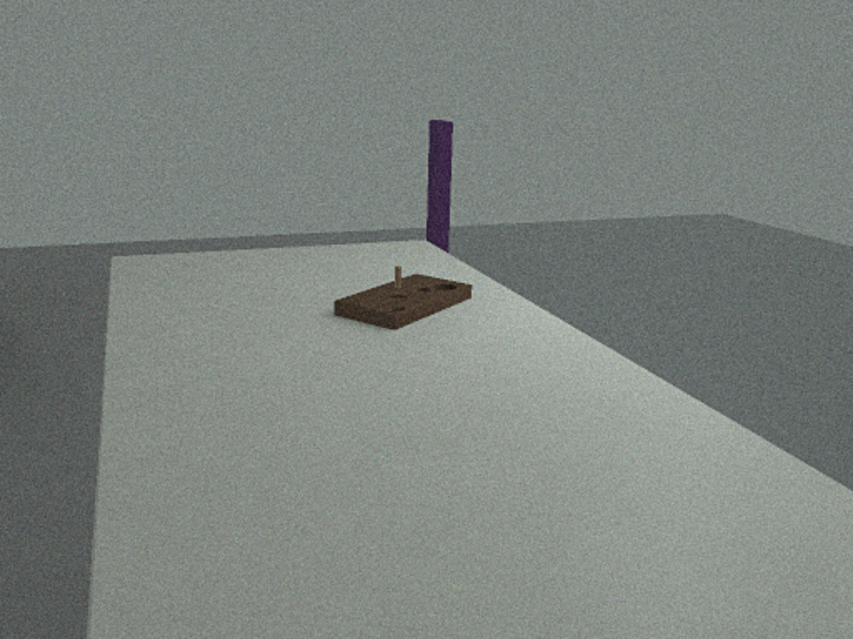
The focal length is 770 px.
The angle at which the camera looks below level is 18°.
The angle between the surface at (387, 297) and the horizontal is 1°.
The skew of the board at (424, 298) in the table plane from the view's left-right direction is 56°.
